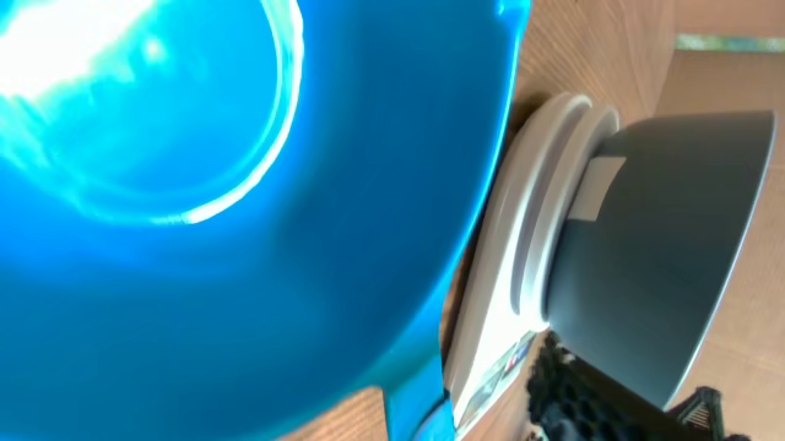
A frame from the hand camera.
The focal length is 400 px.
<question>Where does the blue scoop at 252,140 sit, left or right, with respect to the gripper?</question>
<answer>left</answer>
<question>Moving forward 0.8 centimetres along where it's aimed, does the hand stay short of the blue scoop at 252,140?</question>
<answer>yes</answer>
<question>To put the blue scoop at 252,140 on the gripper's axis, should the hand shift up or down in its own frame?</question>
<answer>up</answer>
